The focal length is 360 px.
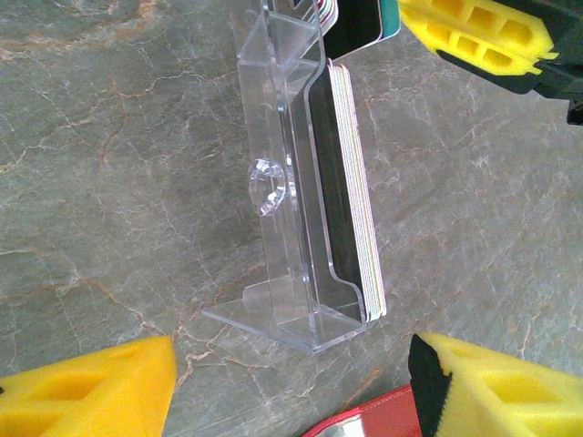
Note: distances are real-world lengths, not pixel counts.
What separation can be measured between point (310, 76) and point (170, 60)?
0.341 ft

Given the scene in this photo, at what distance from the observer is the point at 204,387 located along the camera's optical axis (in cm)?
18.1

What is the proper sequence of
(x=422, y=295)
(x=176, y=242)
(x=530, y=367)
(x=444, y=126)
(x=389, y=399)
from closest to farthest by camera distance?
1. (x=530, y=367)
2. (x=176, y=242)
3. (x=389, y=399)
4. (x=422, y=295)
5. (x=444, y=126)

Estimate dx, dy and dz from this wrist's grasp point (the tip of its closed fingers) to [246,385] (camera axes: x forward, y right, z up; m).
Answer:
(0.099, -0.023, -0.055)

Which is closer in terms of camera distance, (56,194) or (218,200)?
(56,194)

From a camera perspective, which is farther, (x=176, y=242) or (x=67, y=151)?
(x=176, y=242)

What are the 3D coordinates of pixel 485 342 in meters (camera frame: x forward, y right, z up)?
(0.319, 0.179, -0.111)

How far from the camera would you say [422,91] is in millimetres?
304

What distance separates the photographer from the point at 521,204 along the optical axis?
0.38 m

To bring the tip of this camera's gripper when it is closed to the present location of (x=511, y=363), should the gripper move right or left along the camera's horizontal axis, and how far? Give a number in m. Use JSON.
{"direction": "right", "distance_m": 0.044}

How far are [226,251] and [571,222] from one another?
0.47 m

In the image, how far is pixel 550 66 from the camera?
12.0 cm

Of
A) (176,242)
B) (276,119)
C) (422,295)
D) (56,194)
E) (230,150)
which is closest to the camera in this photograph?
(276,119)

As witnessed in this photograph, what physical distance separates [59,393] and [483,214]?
355 mm

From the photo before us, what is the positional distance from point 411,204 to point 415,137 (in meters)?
0.06

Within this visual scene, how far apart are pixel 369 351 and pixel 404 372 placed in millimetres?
40

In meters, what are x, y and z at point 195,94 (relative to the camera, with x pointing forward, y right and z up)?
(0.193, -0.050, 0.068)

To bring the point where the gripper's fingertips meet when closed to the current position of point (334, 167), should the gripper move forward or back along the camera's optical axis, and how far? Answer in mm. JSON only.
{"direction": "forward", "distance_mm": 25}

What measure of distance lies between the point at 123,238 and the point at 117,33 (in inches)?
3.97

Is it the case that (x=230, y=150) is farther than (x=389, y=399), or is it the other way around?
(x=389, y=399)

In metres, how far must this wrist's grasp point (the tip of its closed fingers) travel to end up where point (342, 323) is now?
0.03

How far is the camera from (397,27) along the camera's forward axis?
13.4 cm

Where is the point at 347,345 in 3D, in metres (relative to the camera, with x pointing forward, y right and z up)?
(0.233, 0.039, -0.082)

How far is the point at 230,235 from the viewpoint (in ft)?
0.64

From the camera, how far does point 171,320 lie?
0.17 m

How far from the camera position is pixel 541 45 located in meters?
0.11

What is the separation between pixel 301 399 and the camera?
210mm
